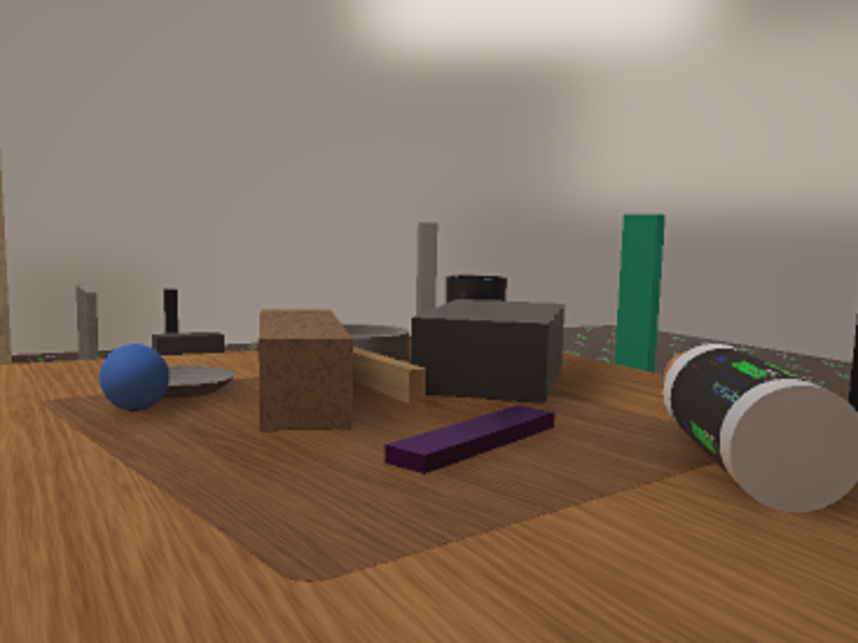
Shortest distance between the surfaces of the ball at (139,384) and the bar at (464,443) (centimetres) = 17.1
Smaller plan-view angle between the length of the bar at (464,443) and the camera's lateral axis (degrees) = 52
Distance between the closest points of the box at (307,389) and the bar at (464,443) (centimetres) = 5.8
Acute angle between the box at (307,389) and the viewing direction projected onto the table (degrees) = 12
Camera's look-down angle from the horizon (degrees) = 7
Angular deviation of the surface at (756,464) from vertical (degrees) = 0
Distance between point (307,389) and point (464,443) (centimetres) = 10.4
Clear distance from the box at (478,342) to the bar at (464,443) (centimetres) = 5.5
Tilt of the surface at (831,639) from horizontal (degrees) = 0
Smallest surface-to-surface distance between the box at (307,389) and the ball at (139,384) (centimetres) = 5.7
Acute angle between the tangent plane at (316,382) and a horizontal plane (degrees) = 90
